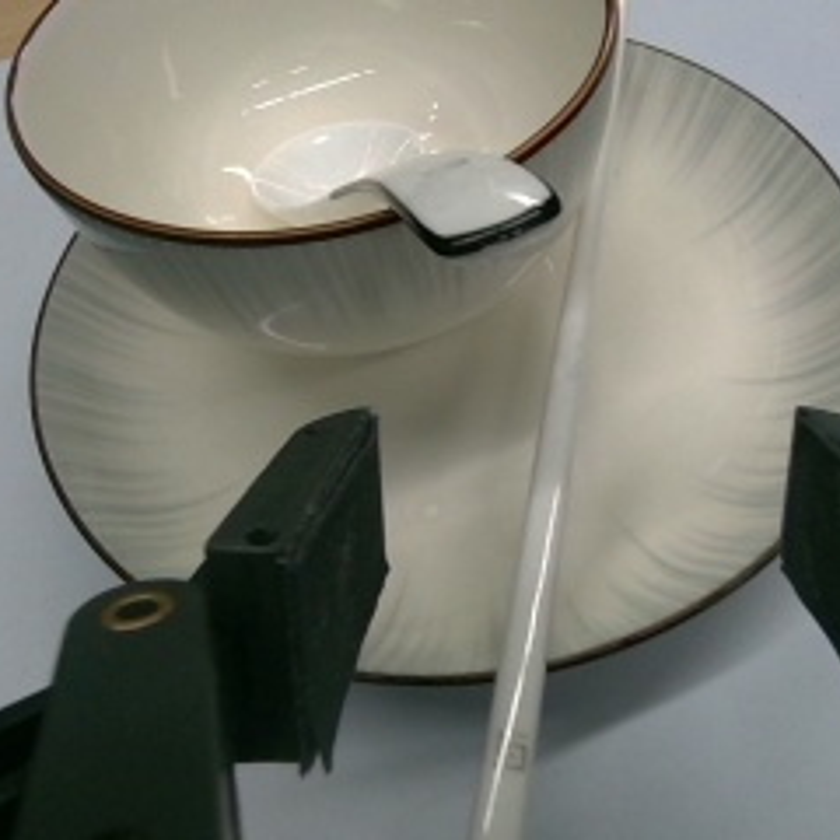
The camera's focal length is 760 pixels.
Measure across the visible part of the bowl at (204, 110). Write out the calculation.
True span ≈ 9.4 cm
Edges: (36, 176), (586, 176)
Apparent span = 586 - 36 = 550 px
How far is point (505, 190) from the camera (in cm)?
9.3
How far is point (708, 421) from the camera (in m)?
0.167
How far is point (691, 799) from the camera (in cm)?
13.5
